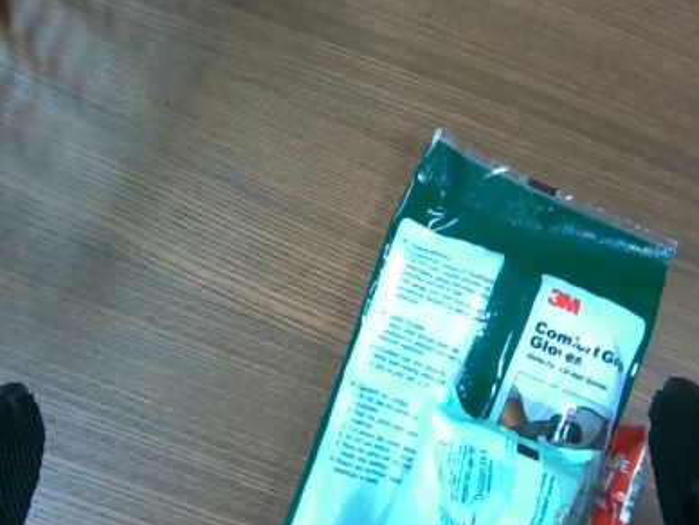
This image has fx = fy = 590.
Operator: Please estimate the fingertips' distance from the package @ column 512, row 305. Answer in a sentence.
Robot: From the end effector fingertips to the package @ column 512, row 305 it is 19.0 cm.
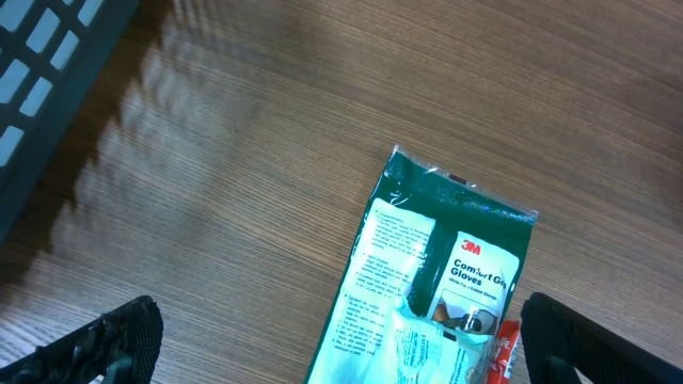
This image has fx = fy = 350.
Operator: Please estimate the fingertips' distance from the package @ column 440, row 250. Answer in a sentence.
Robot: From the end effector fingertips to the package @ column 440, row 250 it is 19.0 cm.
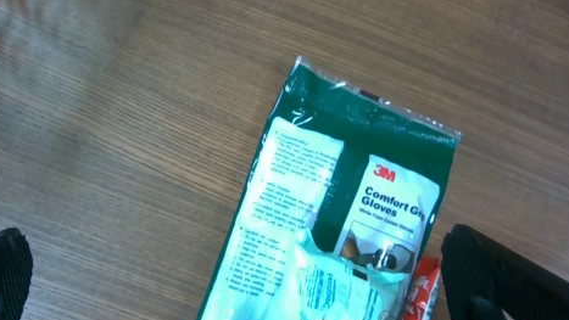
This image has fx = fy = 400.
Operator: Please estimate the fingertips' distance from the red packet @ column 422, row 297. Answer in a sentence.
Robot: From the end effector fingertips to the red packet @ column 422, row 297 it is 20.8 cm.
